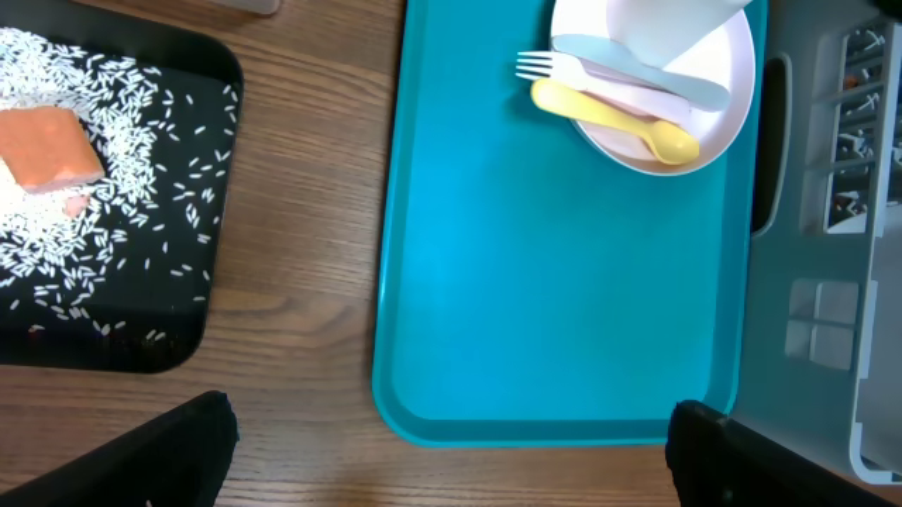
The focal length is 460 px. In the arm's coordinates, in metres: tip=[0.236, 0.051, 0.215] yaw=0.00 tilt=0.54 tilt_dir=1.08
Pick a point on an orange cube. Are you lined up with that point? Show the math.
Orange cube: at (50, 147)
Spot straight below the gripper: (361, 306)
Error right in the picture ≈ -0.167 m
Error up in the picture ≈ 0.091 m
Picture right, in the arm's axes = (cos(yaw), sin(yaw)) = (cos(0.00), sin(0.00)) = (1.000, 0.000)
Picture up, in the arm's axes = (-sin(yaw), cos(yaw)) = (0.000, 1.000)
Move = error right * picture right + error up * picture up = -0.167 * (1.000, 0.000) + 0.091 * (0.000, 1.000) = (-0.167, 0.091) m
Target = tip + move = (0.236, 0.051) + (-0.167, 0.091) = (0.069, 0.142) m
Length of the move = sqrt((-0.167)^2 + 0.091^2) = 0.190 m
Lined up (within 0.02 m)? 0.190 >= 0.02, so no
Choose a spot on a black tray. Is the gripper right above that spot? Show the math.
Black tray: at (199, 302)
Spot straight below the gripper: (361, 306)
Error right in the picture ≈ -0.099 m
Error up in the picture ≈ 0.005 m
Picture right, in the arm's axes = (cos(yaw), sin(yaw)) = (cos(0.00), sin(0.00)) = (1.000, 0.000)
Picture up, in the arm's axes = (-sin(yaw), cos(yaw)) = (0.000, 1.000)
Move = error right * picture right + error up * picture up = -0.099 * (1.000, 0.000) + 0.005 * (0.000, 1.000) = (-0.099, 0.005) m
Target = tip + move = (0.236, 0.051) + (-0.099, 0.005) = (0.137, 0.056) m
Length of the move = sqrt((-0.099)^2 + 0.005^2) = 0.099 m
Lined up (within 0.02 m)? 0.099 >= 0.02, so no
